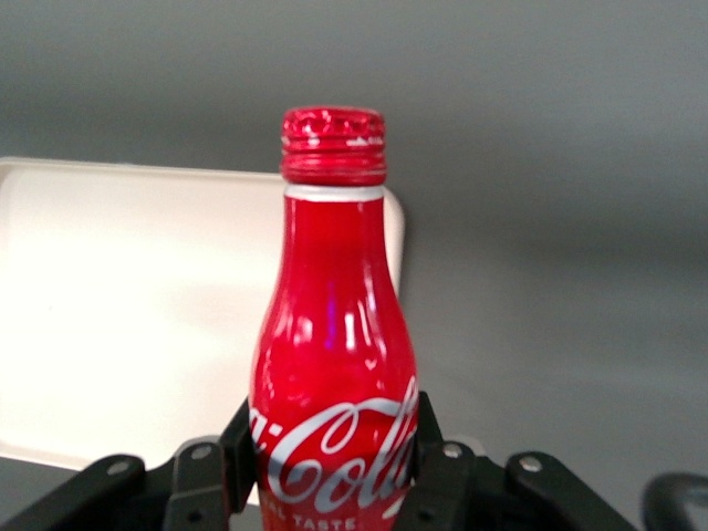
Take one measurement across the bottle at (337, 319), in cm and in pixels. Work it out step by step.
Physical span ≈ 4.0 cm
Endpoints: (264, 319), (403, 319)
Span in pixels = 403 − 264 = 139 px
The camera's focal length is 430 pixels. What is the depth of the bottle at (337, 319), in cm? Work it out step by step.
Depth = focal length × physical span / span in pixels = 430 × 4.0 / 139 = 12.4 cm
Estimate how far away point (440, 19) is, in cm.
31.6
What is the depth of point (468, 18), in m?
0.313
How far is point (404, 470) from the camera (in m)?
0.125
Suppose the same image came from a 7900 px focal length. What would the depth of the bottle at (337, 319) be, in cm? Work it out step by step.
Depth = focal length × physical span / span in pixels = 7900 × 4.0 / 139 = 227.3 cm
